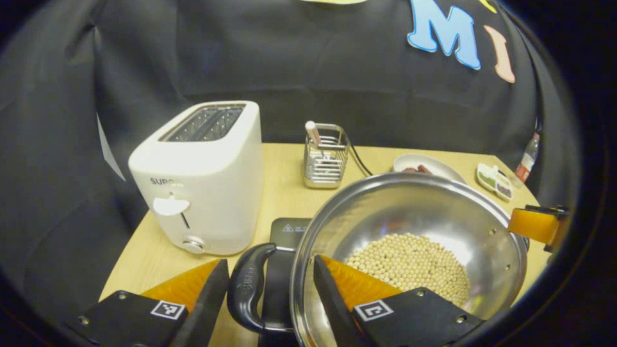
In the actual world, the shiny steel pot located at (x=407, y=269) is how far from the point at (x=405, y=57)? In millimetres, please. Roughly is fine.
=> About 596 mm.
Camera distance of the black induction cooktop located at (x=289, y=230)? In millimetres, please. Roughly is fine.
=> About 255 mm.
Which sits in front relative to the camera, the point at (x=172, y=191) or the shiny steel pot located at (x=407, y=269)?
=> The point at (x=172, y=191).
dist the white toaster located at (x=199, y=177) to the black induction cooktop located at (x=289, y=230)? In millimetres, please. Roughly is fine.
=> About 146 mm.
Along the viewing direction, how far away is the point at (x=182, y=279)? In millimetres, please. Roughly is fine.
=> About 93 mm.
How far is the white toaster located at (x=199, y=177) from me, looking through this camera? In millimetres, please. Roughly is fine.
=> About 153 mm.
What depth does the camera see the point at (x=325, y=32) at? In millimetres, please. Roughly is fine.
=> About 400 mm.
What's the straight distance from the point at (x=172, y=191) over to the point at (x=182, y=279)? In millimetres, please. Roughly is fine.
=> About 96 mm.
